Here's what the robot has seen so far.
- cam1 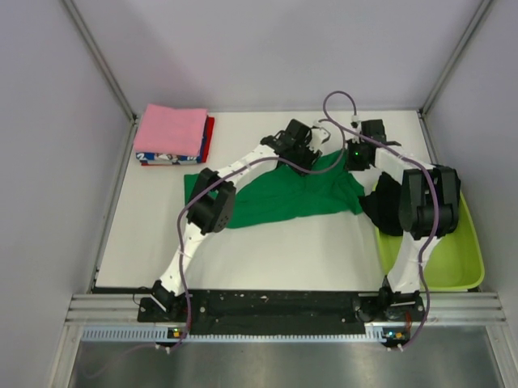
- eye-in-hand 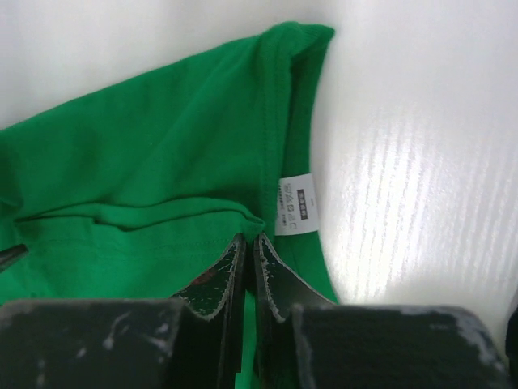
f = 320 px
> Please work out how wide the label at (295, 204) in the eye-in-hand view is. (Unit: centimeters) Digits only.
2.1
